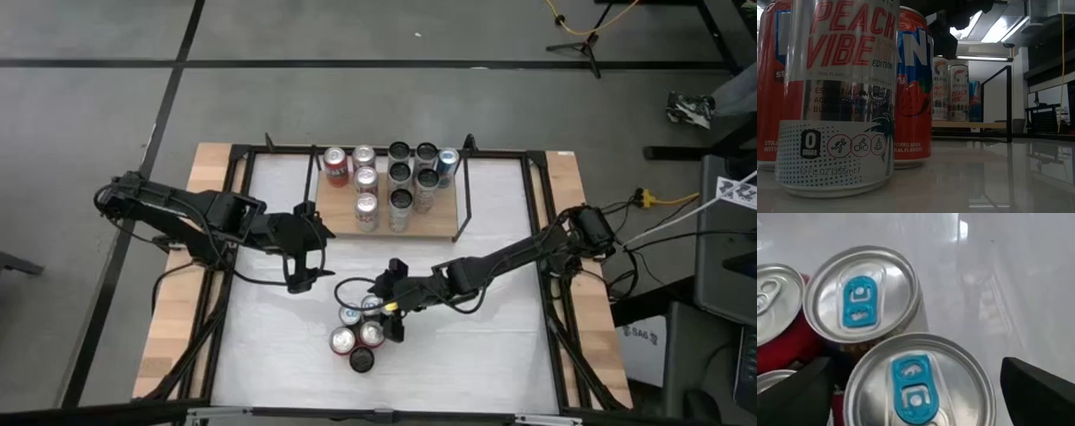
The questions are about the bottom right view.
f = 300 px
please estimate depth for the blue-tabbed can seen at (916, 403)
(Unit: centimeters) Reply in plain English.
10.0 cm.
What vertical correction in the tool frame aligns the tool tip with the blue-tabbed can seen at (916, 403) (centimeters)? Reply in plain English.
Jog 0.5 cm down.
